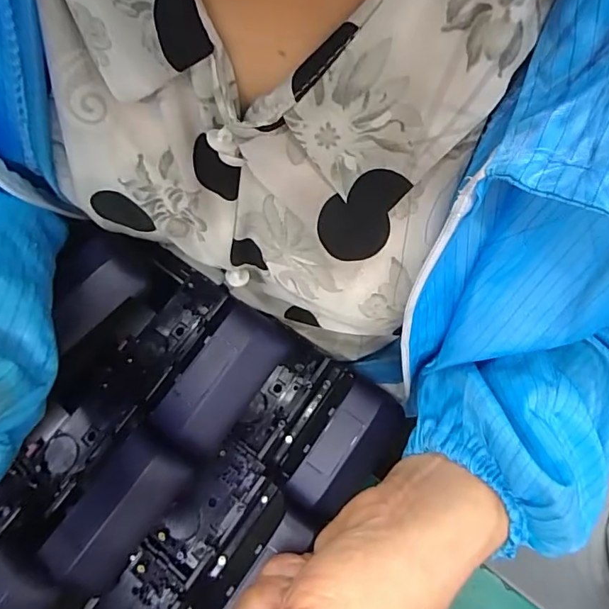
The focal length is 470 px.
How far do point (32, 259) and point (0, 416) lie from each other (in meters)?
0.078

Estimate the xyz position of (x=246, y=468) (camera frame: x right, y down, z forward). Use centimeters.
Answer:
(-3.7, 10.8, 32.4)

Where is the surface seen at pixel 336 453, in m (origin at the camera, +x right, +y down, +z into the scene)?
(0.020, 0.085, 0.276)

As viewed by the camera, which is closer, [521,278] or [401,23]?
[401,23]

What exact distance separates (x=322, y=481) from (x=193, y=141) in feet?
0.629

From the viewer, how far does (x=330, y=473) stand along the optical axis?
27.3cm

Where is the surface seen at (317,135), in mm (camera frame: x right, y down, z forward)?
(6, -63, 174)

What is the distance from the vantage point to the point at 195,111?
0.195 metres

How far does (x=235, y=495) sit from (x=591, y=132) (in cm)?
29.1

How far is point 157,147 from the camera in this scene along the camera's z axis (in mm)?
213

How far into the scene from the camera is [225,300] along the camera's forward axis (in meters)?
0.307

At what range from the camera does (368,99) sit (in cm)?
16.1

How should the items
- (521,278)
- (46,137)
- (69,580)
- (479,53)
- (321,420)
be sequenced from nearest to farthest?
(479,53) → (521,278) → (46,137) → (69,580) → (321,420)

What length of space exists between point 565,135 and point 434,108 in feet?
0.154

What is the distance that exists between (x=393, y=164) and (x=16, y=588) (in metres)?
0.271

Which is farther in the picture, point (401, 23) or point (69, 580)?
point (69, 580)

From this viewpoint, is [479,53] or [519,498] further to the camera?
[519,498]

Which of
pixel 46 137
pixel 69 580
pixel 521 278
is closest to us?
pixel 521 278

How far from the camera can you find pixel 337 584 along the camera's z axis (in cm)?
18.7

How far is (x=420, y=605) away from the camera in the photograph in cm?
18.2

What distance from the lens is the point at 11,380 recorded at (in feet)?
0.624

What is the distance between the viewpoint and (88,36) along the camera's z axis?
0.176 m

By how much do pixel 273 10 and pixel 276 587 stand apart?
23.6 cm
